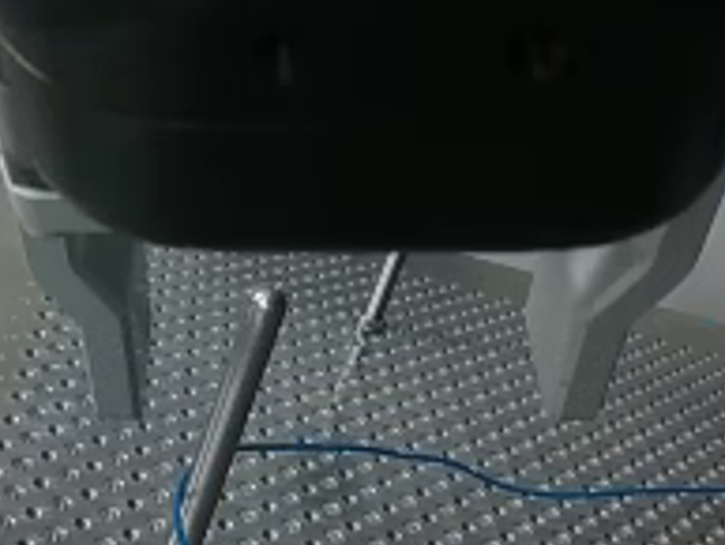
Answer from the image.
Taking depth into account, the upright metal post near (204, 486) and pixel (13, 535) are 11.8 centimeters apart.
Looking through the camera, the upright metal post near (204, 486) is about 35.7 centimeters away.
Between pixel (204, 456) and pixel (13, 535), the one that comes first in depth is pixel (204, 456).
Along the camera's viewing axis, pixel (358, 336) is 68.7 centimeters out.
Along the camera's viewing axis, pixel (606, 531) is 58.4 centimeters out.
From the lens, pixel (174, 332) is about 61.6 centimeters away.
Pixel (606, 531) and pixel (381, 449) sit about 12.8 centimeters from each other.
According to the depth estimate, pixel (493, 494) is 57.9 centimeters from the camera.
